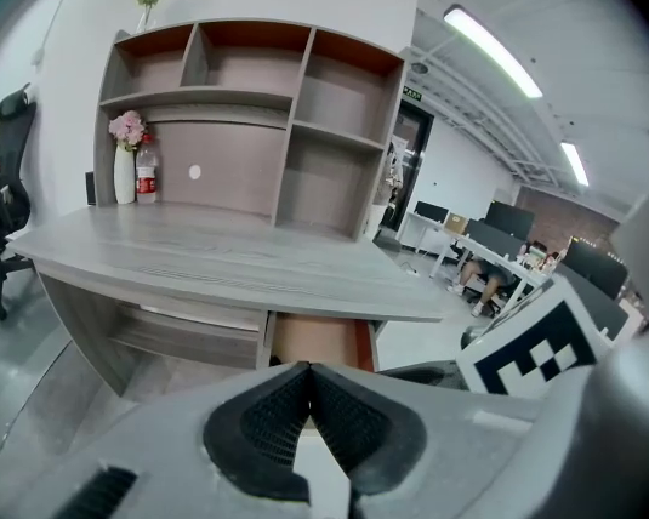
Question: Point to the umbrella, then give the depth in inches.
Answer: This photo doesn't show any umbrella.

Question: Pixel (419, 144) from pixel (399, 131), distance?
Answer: They're about 18.2 in apart.

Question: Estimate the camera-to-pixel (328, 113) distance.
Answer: Its depth is about 19.0 in.

